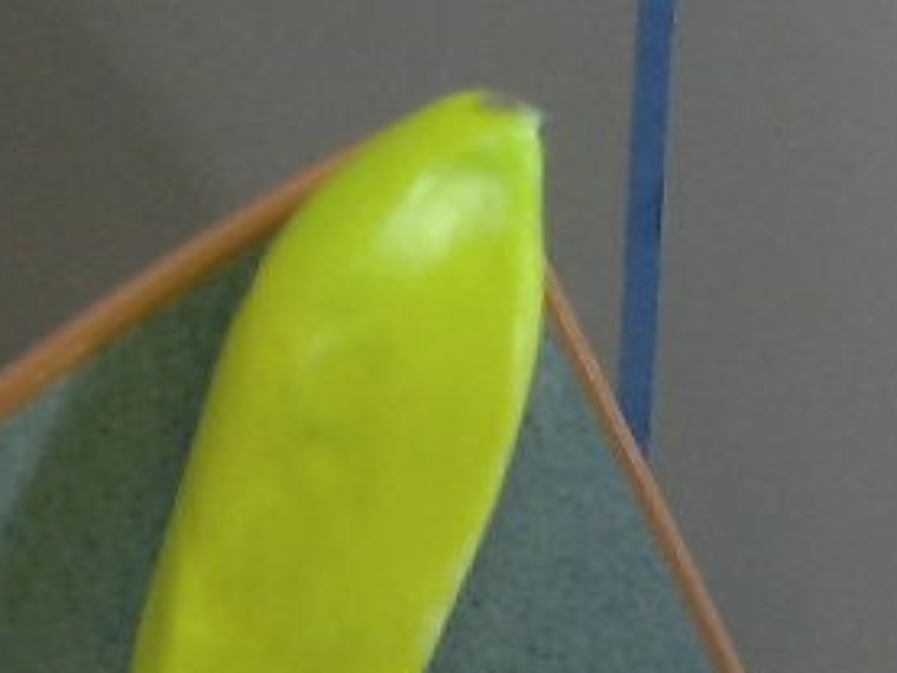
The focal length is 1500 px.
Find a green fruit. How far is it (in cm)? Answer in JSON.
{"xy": [351, 457], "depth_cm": 16.2}
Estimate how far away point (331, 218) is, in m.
0.169
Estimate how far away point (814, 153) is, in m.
0.342
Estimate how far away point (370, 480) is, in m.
0.162
